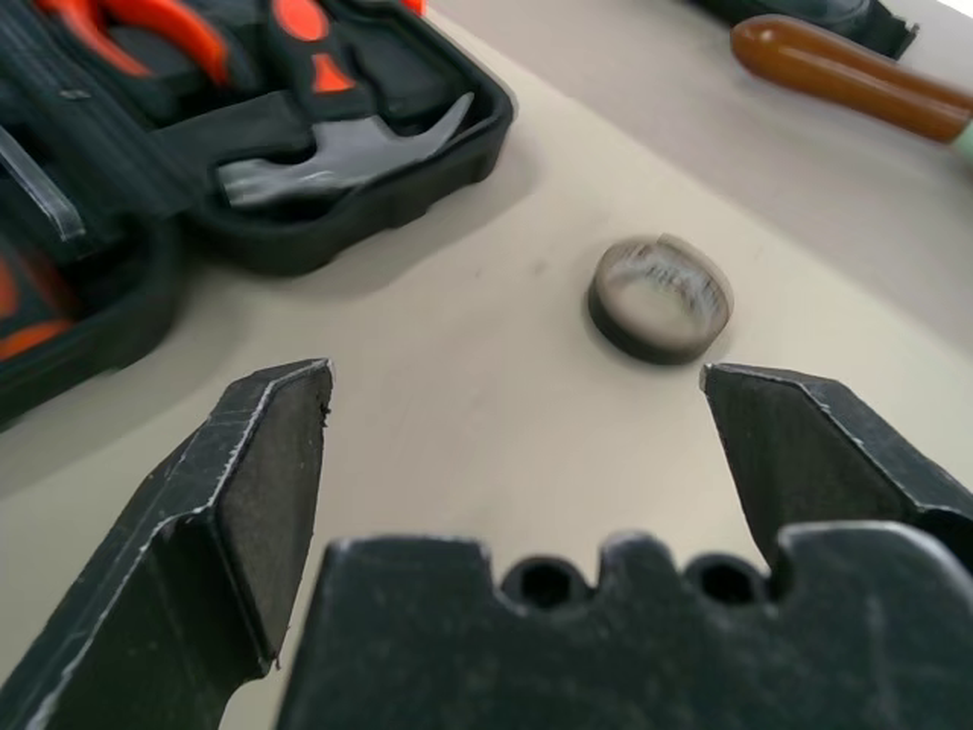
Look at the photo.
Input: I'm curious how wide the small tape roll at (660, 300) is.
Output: Approx. 51 millimetres
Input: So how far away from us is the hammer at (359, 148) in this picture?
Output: Approx. 223 millimetres
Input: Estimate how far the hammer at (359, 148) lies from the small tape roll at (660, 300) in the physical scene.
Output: Approx. 124 millimetres
